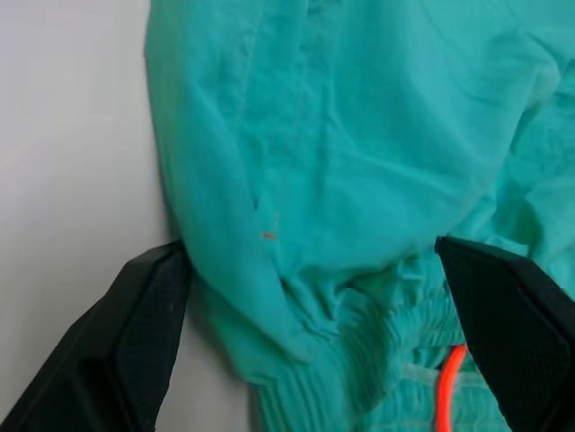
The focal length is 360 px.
Determine whether the gathered waistband at [359, 361] is located at a distance greater than 57 mm from the camera. yes
Say whether the drawstring at [446, 388] sits closer to the lens than pixel [153, 238] does. no
Estimate how far from the lens pixel [349, 235] is. No need to be exact. 104 mm
